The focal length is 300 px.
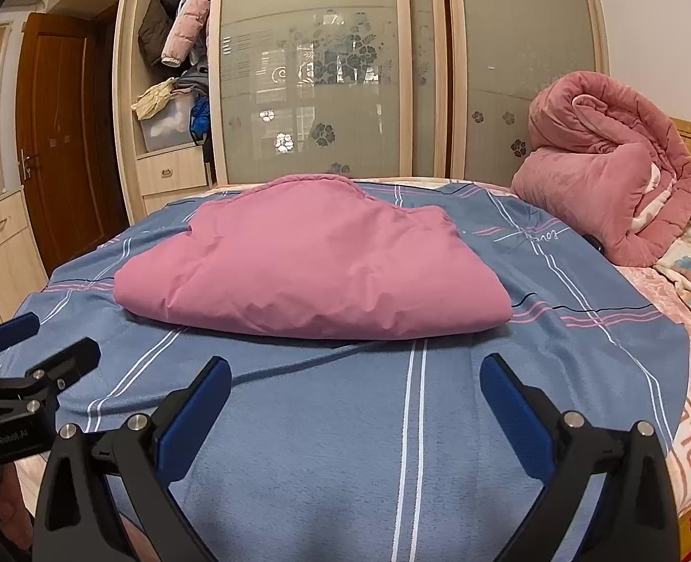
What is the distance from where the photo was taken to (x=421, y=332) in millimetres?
304

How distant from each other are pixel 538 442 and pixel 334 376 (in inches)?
9.25

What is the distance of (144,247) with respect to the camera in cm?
54.9

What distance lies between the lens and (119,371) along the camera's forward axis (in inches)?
10.40

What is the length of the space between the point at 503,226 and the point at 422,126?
0.643 meters

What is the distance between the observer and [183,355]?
0.303 m

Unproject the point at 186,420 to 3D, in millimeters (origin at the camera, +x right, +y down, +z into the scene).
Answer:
(-49, 43, 75)

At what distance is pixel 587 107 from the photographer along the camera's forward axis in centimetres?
51.4

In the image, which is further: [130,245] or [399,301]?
[130,245]

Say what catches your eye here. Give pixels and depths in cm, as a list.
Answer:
- rolled pink quilt [605, 174]: 49.6 cm
- jacket [314, 261]: 32.8 cm

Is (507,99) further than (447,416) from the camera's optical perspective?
Yes

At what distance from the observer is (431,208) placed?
0.528 m

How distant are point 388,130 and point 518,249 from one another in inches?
30.01

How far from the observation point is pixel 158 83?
1093 millimetres

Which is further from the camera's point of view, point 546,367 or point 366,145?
point 366,145

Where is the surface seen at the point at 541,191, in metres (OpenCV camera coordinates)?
(0.584, -0.264, 0.722)

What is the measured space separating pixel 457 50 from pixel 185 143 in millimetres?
1245

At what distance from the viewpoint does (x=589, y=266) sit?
0.442m
